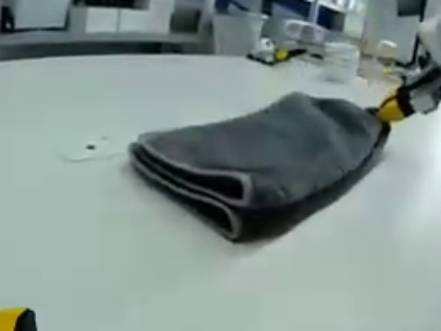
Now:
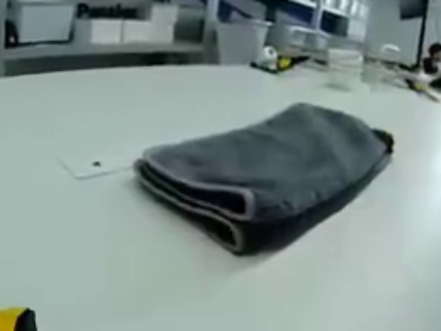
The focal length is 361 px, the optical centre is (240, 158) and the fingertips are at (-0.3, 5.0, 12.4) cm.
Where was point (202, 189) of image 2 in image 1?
[199, 174]
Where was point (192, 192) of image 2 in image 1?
[189, 177]
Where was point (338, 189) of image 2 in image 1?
[335, 178]
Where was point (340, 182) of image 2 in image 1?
[337, 170]
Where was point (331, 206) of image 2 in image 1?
[328, 195]
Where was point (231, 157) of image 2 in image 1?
[228, 143]
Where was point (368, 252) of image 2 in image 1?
[365, 242]
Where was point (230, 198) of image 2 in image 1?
[227, 183]
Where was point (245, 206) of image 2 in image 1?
[242, 192]
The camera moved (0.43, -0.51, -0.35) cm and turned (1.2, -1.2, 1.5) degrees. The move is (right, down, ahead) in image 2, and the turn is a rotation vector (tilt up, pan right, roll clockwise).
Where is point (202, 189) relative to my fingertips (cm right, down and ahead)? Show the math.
In image 1: (199, 174)
Lens distortion: small
Corrected for the turn = (199, 174) rotated by (-1.2, 1.2, -1.5) degrees = (207, 183)
Disparity in y = 183 - 189 = -6 px, too small to triangulate
Depth by eye: about 27.4 cm
Right of the camera = (x - centre x) * depth / focal length = (202 - 240) * 27.4 / 361 = -2.9 cm
Down from the camera = (y - centre y) * depth / focal length = (189 - 158) * 27.4 / 361 = 2.4 cm
Offset = (right, down, depth) - fingertips = (-2.9, 2.4, 27.4) - (-0.3, 5.0, 12.4) = (-2.6, -2.6, 15.0) cm
Between the fingers? no
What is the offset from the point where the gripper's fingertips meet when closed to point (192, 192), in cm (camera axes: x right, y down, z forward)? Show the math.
In image 1: (189, 177)
Lens distortion: small
Corrected for the turn = (189, 177) rotated by (-1.2, 1.2, -1.5) degrees = (197, 186)
Disparity in y = 186 - 192 = -6 px, too small to triangulate
Depth by eye: about 28.3 cm
Right of the camera = (x - centre x) * depth / focal length = (192 - 240) * 28.3 / 361 = -3.8 cm
Down from the camera = (y - centre y) * depth / focal length = (192 - 158) * 28.3 / 361 = 2.7 cm
Offset = (right, down, depth) - fingertips = (-3.8, 2.7, 28.3) - (-0.3, 5.0, 12.4) = (-3.5, -2.3, 15.9) cm
Between the fingers? no
